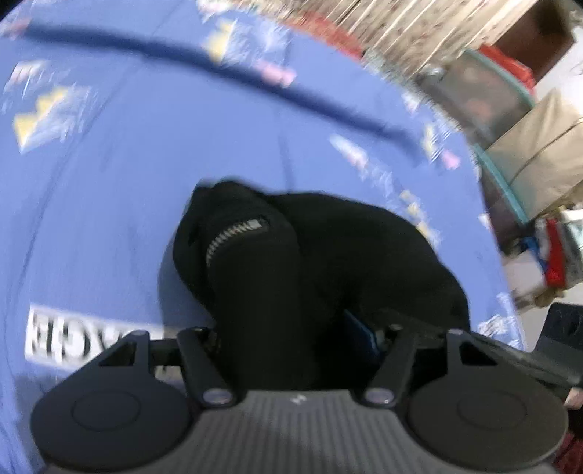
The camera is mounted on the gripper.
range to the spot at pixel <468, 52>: 92.6 cm
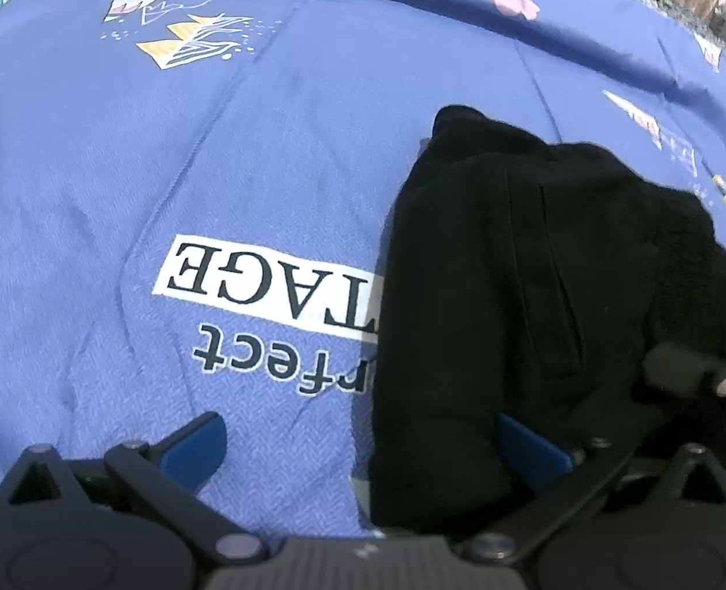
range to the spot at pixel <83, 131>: 21.3 cm
